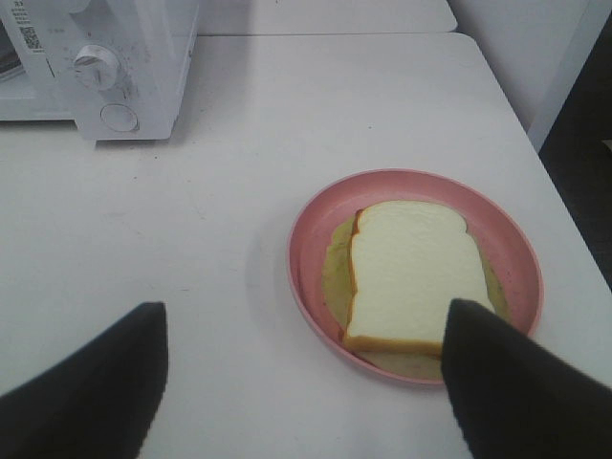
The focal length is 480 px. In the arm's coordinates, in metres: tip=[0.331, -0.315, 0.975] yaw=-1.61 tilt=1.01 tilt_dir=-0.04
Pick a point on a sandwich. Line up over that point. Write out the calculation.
Sandwich: pixel (413, 273)
Going straight down, the gripper lands: below the picture
Error right in the picture ≈ 0.088 m
Error up in the picture ≈ 0.133 m
Picture right, in the arm's axes = (cos(yaw), sin(yaw)) = (cos(-1.61), sin(-1.61)) = (-0.039, -0.999)
Picture up, in the arm's axes = (-sin(yaw), cos(yaw)) = (0.999, -0.039)
Move = error right × picture right + error up × picture up = 0.088 × (-0.039, -0.999) + 0.133 × (0.999, -0.039) = (0.129, -0.093) m
New position = tip + move = (0.331, -0.315) + (0.129, -0.093) = (0.460, -0.408) m
Distance to move = √(0.129² + (-0.093)²) = 0.159 m
Lined up before moving (within 0.02 m)? 0.159 ≥ 0.02, so no
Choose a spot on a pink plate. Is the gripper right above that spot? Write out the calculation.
Pink plate: pixel (311, 230)
Going straight down, the gripper lands: below the picture
Error right in the picture ≈ 0.013 m
Error up in the picture ≈ 0.199 m
Picture right, in the arm's axes = (cos(yaw), sin(yaw)) = (cos(-1.61), sin(-1.61)) = (-0.039, -0.999)
Picture up, in the arm's axes = (-sin(yaw), cos(yaw)) = (0.999, -0.039)
Move = error right × picture right + error up × picture up = 0.013 × (-0.039, -0.999) + 0.199 × (0.999, -0.039) = (0.198, -0.021) m
New position = tip + move = (0.331, -0.315) + (0.198, -0.021) = (0.529, -0.336) m
Distance to move = √(0.198² + (-0.021)²) = 0.199 m
Lined up (within 0.02 m)? 0.199 ≥ 0.02, so no
